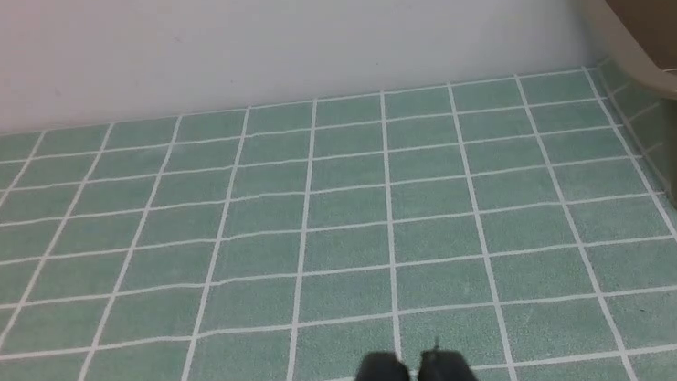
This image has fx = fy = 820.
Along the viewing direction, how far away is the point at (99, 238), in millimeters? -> 484 millimeters
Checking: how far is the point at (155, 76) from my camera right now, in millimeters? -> 599 millimeters
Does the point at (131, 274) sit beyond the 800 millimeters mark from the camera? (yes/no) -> No
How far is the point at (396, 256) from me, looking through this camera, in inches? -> 16.8 inches
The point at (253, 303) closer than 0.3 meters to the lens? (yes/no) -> No
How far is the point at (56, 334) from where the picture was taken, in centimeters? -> 41.3 centimeters
